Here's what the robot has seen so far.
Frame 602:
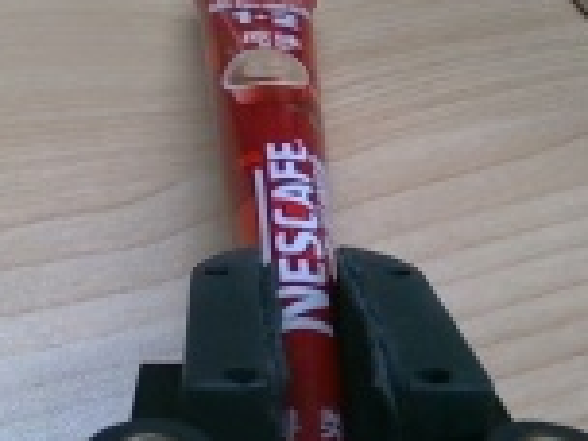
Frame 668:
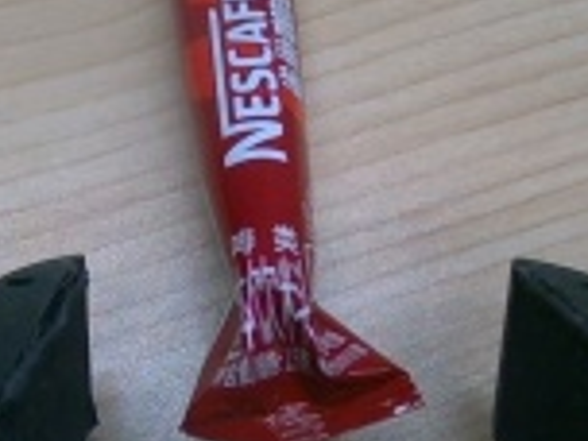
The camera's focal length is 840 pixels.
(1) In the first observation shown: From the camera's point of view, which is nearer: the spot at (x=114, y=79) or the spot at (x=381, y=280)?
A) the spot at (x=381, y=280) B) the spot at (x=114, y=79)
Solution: A
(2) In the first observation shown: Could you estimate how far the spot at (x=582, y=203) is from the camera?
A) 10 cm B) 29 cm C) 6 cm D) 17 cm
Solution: D
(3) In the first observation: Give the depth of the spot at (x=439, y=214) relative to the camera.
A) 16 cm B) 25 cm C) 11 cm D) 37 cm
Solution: A
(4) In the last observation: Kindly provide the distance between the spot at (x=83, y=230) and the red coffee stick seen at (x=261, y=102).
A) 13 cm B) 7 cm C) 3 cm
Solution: C
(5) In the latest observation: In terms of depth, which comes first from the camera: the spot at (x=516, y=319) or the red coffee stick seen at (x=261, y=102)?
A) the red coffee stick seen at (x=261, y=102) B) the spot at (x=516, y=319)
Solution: B
